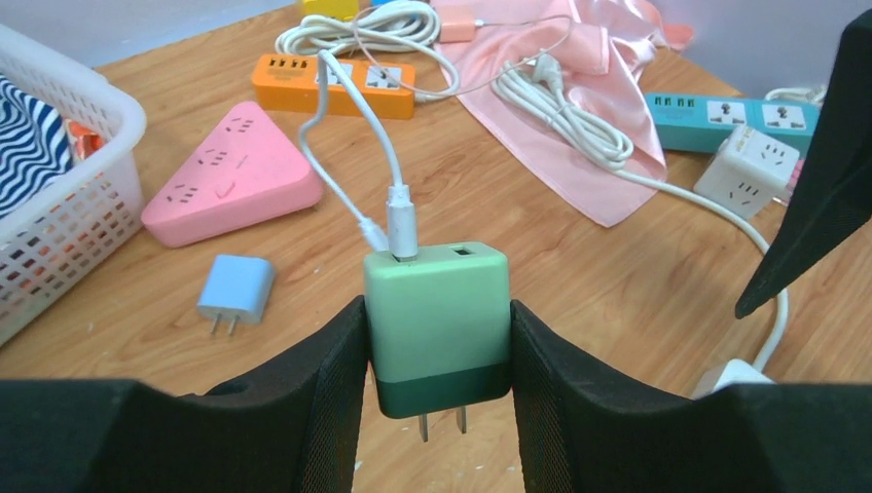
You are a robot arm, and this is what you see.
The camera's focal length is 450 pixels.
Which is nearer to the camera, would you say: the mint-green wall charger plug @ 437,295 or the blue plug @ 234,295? the mint-green wall charger plug
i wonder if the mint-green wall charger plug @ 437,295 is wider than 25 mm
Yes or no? yes
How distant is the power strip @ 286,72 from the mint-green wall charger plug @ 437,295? 401 mm
